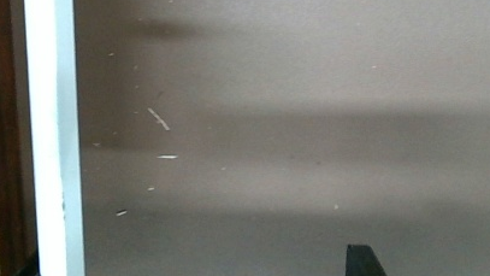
State the lateral offset of the handle at 57,134 with respect to the gripper tips.
=> left 0.035 meters
Quick one: in the hand's frame, is the handle at 57,134 up or down from the tool line, and how far?
=> up 0.052 meters
distance from camera to the handle at 57,134?
=> approx. 0.117 meters
